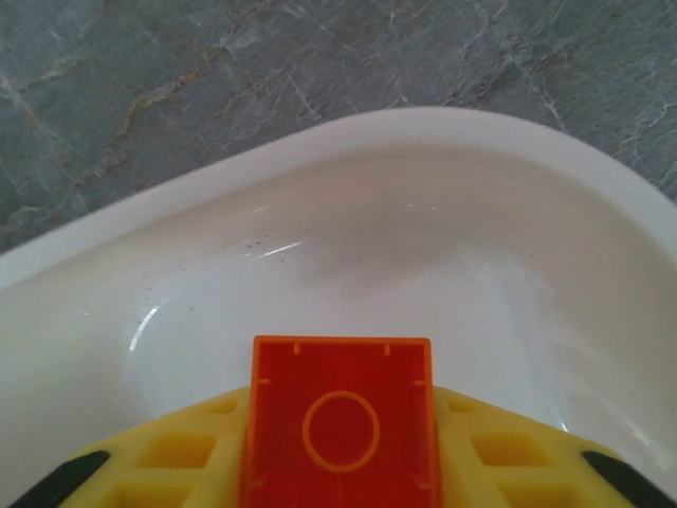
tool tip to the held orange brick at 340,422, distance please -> I'd put it at 1.6 cm.
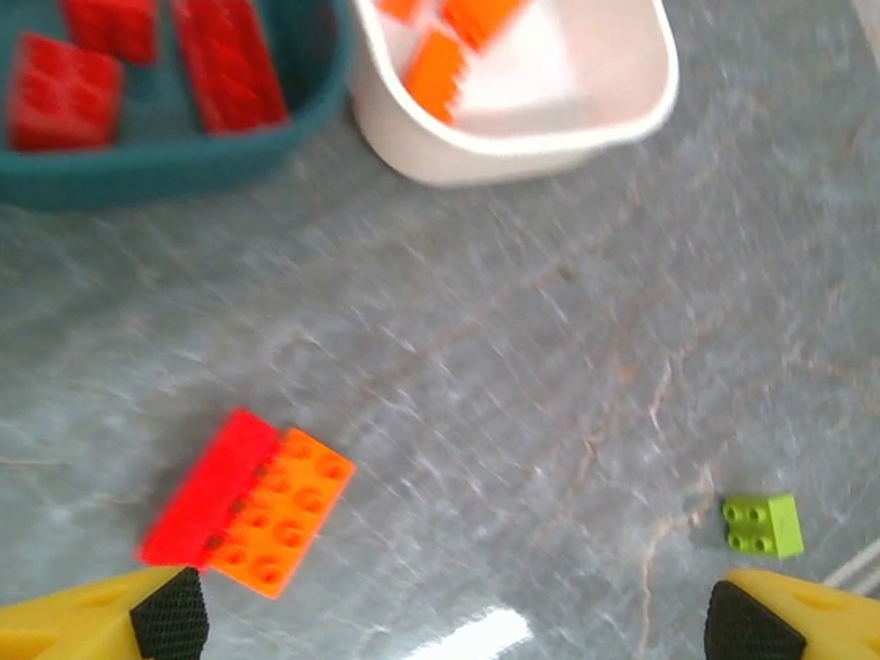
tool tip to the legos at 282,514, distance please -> I'd put it at 17.6 cm.
